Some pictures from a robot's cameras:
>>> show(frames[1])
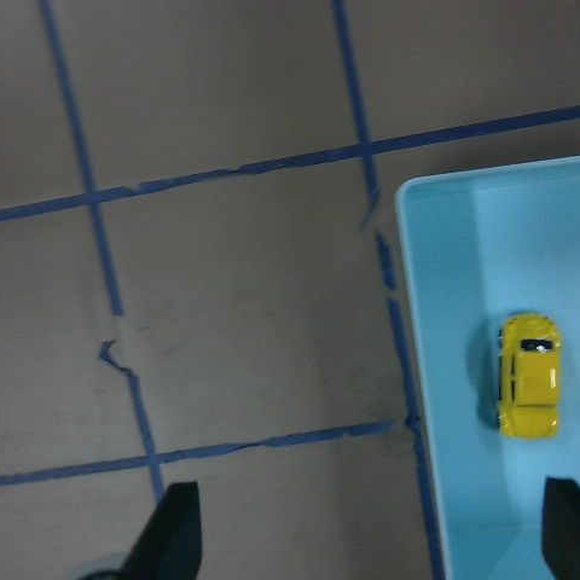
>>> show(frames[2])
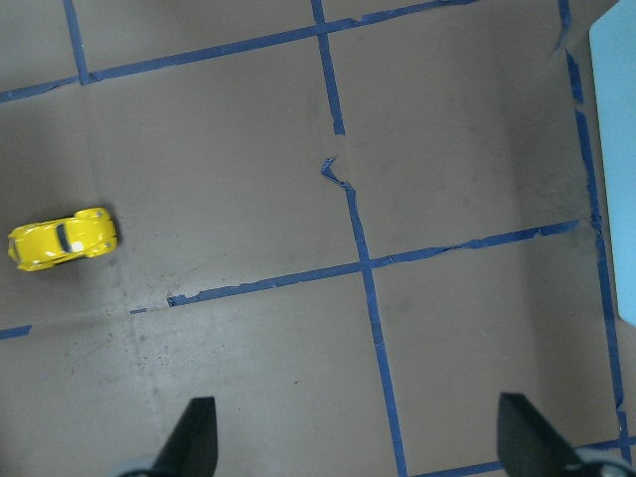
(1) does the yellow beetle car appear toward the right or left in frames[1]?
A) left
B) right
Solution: B
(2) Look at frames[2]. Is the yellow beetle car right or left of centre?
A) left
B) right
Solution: A
